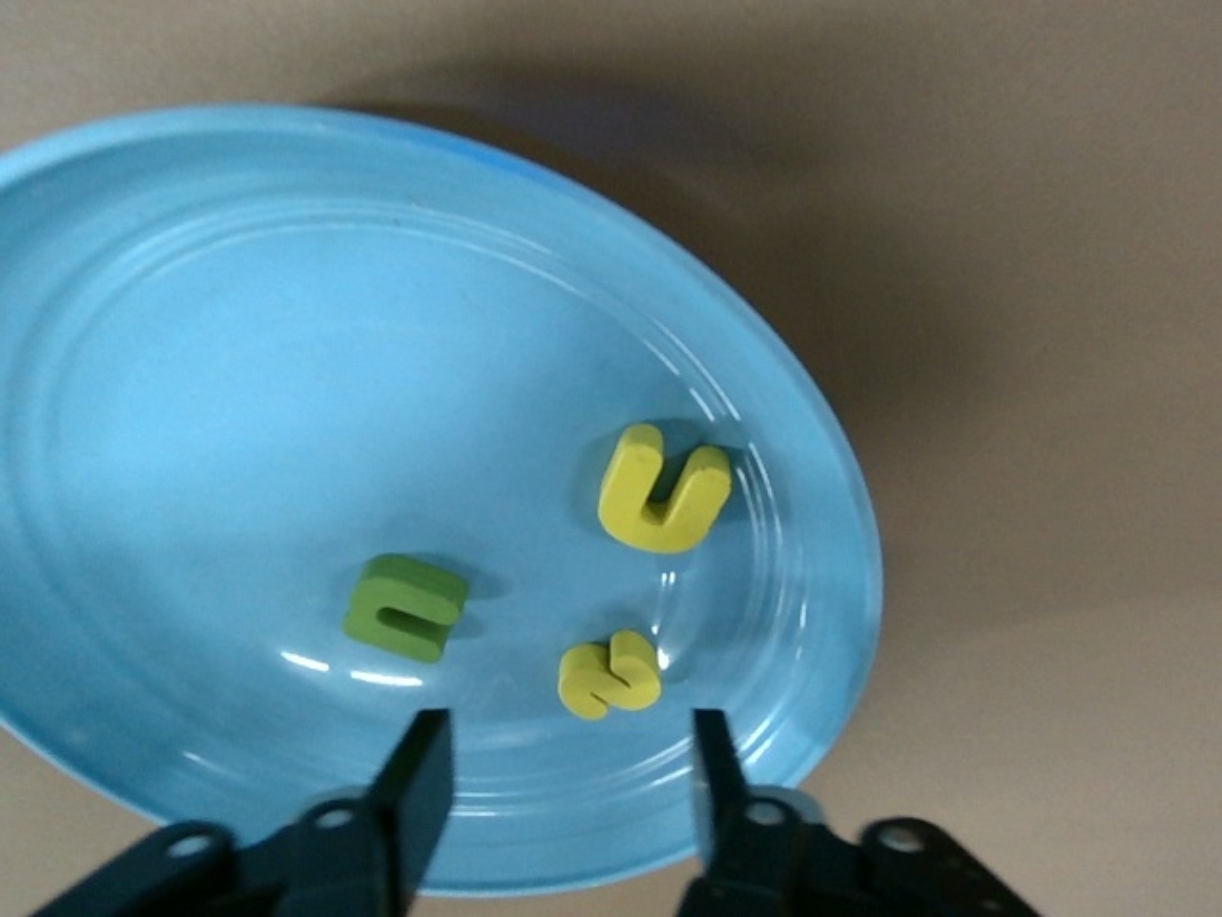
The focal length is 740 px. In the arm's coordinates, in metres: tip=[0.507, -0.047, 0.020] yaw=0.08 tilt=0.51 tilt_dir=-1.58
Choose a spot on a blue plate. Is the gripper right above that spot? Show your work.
Blue plate: pixel (312, 342)
Where the gripper would land: (575, 696)
Gap right in the picture: about -0.046 m
Gap up in the picture: about 0.087 m
Picture right, in the arm's axes = (cos(yaw), sin(yaw)) = (cos(0.08), sin(0.08)) = (0.997, 0.080)
Picture up, in the arm's axes = (-sin(yaw), cos(yaw)) = (-0.080, 0.997)
Move = gap right * picture right + gap up * picture up = -0.046 * (0.997, 0.080) + 0.087 * (-0.080, 0.997) = (-0.053, 0.083) m
New position = tip + move = (0.507, -0.047) + (-0.053, 0.083) = (0.454, 0.036) m
Distance to move = sqrt((-0.053)^2 + 0.083^2) = 0.098 m
Lined up (within 0.02 m)? 0.098 >= 0.02, so no
